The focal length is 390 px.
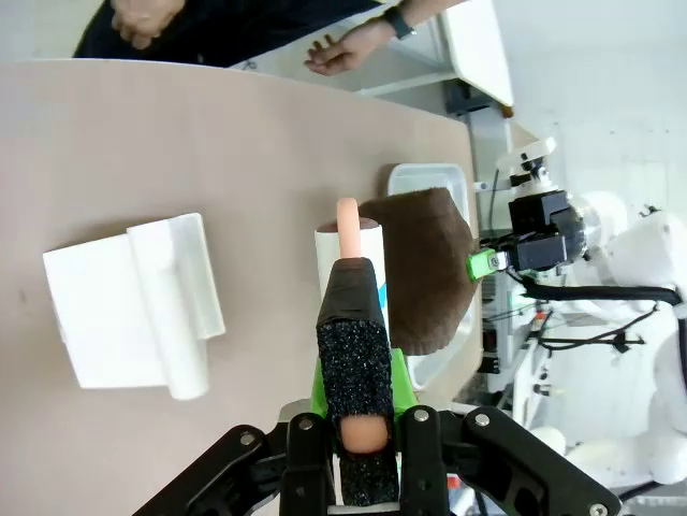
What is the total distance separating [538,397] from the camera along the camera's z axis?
257.6 centimetres

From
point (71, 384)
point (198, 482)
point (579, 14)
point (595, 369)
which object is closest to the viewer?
point (198, 482)

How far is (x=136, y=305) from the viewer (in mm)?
214

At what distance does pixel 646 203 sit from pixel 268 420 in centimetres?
383.4

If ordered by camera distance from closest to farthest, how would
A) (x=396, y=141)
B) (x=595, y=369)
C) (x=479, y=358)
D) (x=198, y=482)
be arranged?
(x=198, y=482) → (x=396, y=141) → (x=479, y=358) → (x=595, y=369)

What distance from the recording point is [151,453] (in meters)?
0.275

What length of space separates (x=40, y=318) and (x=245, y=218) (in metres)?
0.207

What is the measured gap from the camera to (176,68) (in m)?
0.281

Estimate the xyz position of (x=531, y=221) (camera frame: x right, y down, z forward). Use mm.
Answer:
(198, -62, 391)

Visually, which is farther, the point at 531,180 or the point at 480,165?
the point at 480,165

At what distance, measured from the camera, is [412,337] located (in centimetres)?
38.1

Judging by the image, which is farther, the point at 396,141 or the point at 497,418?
the point at 396,141

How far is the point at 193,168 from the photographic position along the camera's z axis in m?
0.308

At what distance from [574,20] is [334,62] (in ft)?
9.763

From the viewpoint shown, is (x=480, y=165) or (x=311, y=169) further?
(x=480, y=165)

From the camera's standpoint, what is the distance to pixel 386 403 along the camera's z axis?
0.362ft

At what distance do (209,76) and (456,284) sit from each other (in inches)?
12.00

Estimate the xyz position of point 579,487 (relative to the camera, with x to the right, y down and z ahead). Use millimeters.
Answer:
(54, 49, 72)

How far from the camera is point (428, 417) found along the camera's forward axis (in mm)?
107

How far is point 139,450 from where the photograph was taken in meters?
0.266

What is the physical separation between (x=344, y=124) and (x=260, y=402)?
351 millimetres

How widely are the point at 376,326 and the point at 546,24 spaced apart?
3483 millimetres

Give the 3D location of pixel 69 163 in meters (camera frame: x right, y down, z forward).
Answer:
(-0.202, -0.082, 0.219)
